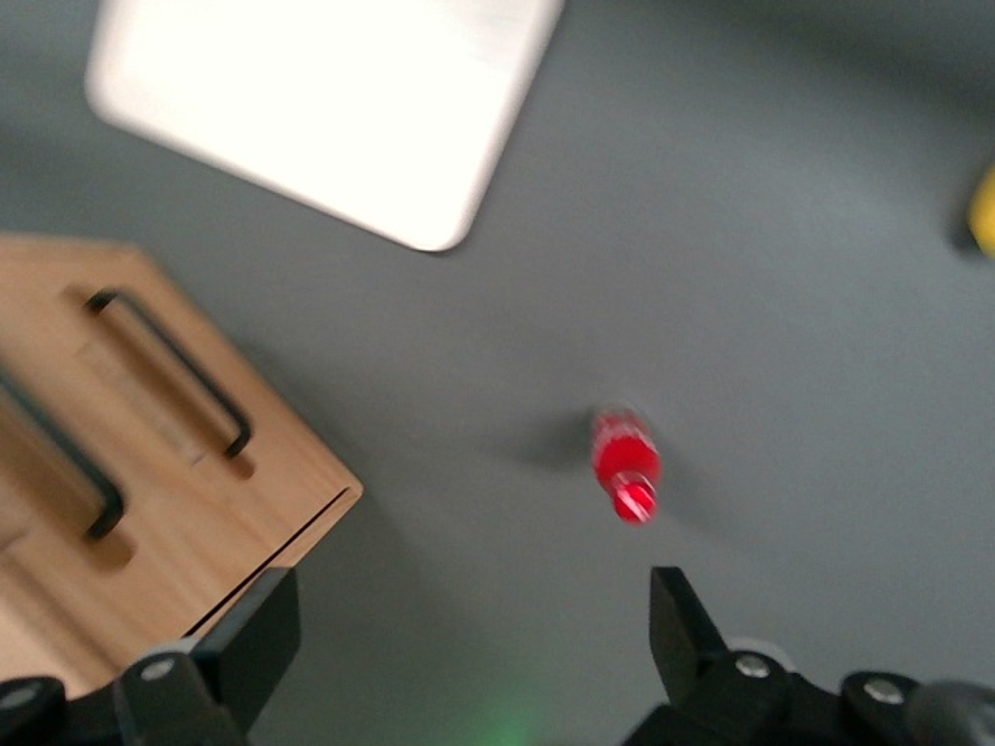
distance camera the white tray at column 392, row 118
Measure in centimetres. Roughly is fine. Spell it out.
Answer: Fifty-five centimetres.
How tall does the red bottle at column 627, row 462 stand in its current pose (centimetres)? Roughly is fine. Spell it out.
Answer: Seventeen centimetres.
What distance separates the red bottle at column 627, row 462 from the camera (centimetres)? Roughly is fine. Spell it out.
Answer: Forty-seven centimetres.
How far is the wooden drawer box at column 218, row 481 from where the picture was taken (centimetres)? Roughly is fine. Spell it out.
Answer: Forty-six centimetres.
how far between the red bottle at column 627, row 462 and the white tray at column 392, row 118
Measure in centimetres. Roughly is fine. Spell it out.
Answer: Thirty-seven centimetres.
